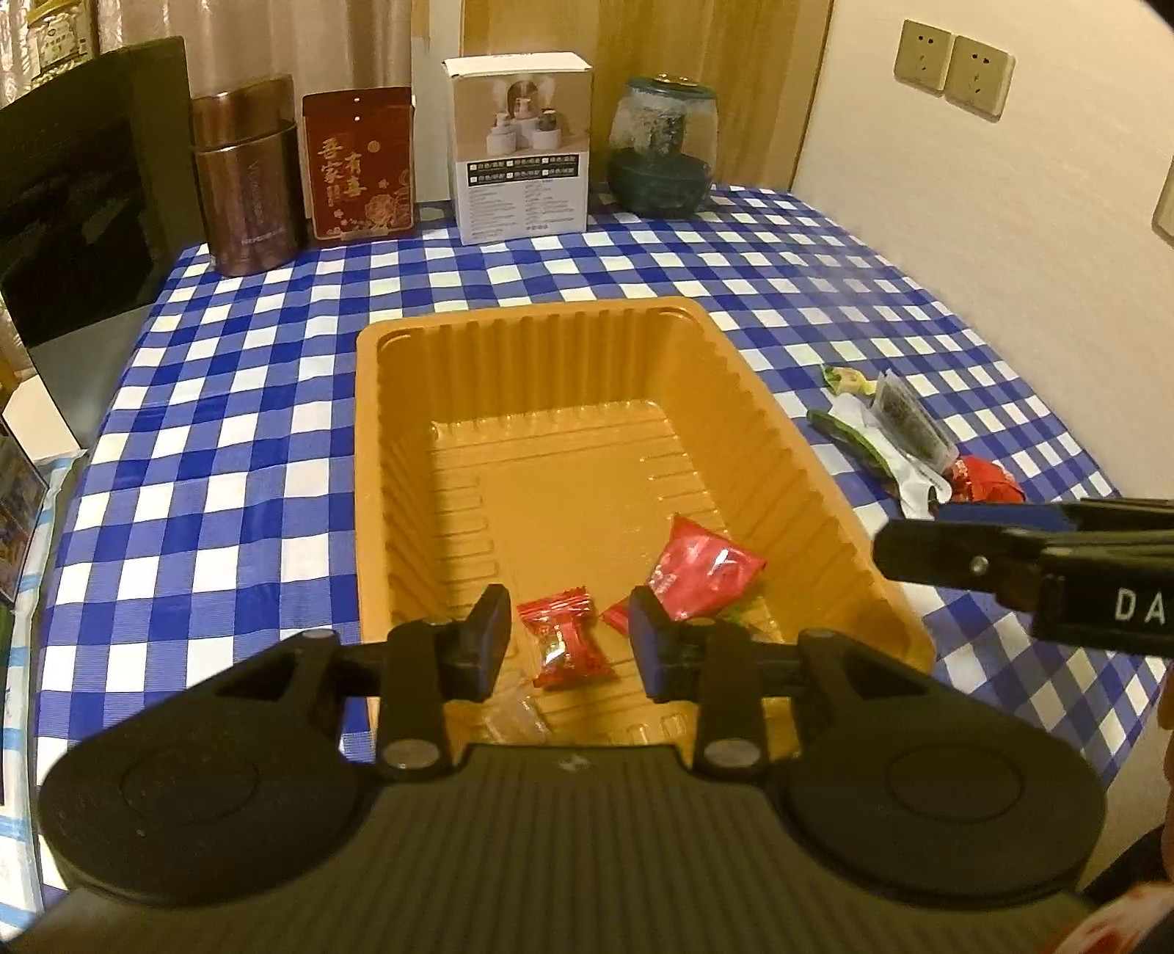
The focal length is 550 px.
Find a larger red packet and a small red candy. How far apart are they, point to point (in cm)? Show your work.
Larger red packet: pixel (700, 565), depth: about 24.7 cm
Small red candy: pixel (563, 646), depth: about 23.0 cm
Offset in the image plane: about 7.2 cm
Depth offset = 24.7 - 23.0 = 1.7 cm
Distance = sqrt(offset in the image plane^2 + depth offset^2) = sqrt(7.2^2 + 1.7^2) = 7.4 cm
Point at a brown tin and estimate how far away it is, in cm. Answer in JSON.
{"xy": [249, 180], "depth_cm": 39.9}
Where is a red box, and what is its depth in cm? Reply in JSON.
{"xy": [358, 166], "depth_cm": 44.7}
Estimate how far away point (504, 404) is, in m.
0.343
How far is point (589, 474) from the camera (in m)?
0.321
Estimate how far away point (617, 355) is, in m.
0.345
